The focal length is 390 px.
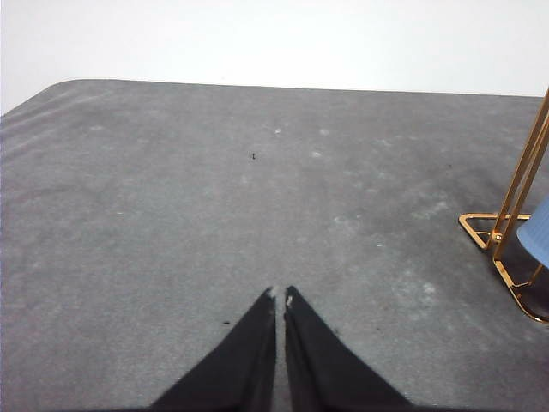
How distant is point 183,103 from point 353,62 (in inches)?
12.10

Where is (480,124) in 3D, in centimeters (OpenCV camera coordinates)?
(30.3, -12.5, 59.4)

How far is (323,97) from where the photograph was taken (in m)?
0.678

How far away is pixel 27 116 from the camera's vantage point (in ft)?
1.822

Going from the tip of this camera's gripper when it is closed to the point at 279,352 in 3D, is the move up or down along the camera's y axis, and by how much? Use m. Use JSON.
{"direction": "down", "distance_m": 0.062}

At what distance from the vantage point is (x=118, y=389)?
0.221 m

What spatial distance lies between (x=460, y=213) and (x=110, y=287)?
12.68 inches

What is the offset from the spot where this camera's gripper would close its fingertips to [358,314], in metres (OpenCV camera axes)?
(0.053, 0.046, 0.149)

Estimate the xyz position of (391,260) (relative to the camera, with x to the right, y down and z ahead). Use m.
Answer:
(0.091, 0.045, 0.322)

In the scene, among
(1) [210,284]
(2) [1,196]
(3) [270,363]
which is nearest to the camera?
(3) [270,363]

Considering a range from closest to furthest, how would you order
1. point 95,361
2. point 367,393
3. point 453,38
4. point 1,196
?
point 367,393 → point 95,361 → point 1,196 → point 453,38

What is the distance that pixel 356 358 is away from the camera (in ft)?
0.269

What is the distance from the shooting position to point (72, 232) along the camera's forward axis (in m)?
0.340

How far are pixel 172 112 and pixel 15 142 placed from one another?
207mm

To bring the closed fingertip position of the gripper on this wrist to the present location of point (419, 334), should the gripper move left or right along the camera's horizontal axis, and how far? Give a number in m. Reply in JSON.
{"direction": "right", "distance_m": 0.091}

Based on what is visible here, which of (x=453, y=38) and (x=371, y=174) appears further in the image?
(x=453, y=38)

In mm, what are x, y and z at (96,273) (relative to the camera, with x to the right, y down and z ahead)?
(-141, 51, 299)

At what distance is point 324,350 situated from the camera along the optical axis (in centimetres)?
8.4

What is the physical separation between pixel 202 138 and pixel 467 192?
0.325 metres

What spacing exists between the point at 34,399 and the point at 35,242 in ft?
0.502

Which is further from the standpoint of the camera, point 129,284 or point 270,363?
point 129,284

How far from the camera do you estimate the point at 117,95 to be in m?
0.643

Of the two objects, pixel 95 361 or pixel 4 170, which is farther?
pixel 4 170

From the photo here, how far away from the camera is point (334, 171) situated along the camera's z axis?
45.2 cm

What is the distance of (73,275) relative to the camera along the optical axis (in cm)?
29.6

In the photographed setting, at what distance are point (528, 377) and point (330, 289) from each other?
132 millimetres

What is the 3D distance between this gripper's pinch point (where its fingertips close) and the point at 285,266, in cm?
18.9
